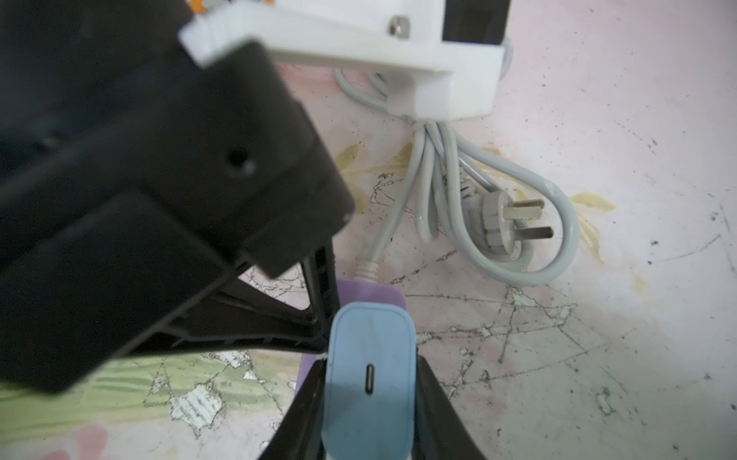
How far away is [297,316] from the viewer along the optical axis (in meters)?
0.102

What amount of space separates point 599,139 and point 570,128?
0.021 meters

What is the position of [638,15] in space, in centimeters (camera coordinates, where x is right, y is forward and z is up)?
(22.8, 21.4, 16.3)

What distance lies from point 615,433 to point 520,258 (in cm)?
9.6

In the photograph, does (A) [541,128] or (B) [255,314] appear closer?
(B) [255,314]

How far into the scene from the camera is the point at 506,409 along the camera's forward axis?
14.3 centimetres

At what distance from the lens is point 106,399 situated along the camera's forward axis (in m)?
0.144

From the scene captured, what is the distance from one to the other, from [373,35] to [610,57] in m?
0.254

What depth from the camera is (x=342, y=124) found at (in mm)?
191

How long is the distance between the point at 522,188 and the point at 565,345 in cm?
9.4

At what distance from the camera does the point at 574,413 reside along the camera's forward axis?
0.466 feet

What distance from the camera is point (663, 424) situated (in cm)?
14.1

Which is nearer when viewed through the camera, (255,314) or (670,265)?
(255,314)

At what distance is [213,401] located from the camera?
0.145 metres

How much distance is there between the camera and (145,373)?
0.486 feet

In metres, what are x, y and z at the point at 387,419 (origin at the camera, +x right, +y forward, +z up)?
(0.007, 0.079, -0.055)

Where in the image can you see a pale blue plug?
(368,370)

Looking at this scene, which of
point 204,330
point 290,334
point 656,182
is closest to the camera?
point 204,330
